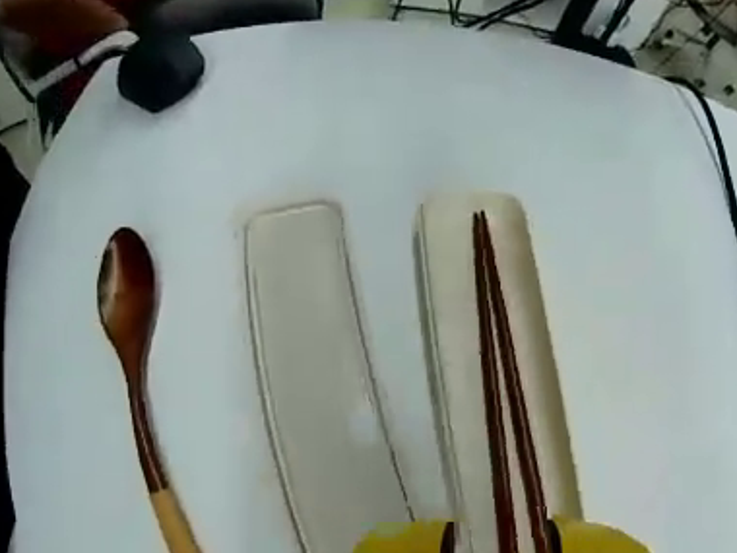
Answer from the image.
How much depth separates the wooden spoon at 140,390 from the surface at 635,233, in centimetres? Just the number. 4.4
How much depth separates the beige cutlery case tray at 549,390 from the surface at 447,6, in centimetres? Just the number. 143.9
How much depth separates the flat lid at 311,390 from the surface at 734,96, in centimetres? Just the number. 136.6
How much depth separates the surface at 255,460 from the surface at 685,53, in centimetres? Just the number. 150.3
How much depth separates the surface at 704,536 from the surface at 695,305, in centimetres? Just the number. 6.2
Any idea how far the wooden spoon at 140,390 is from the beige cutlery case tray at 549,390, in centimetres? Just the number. 19.3
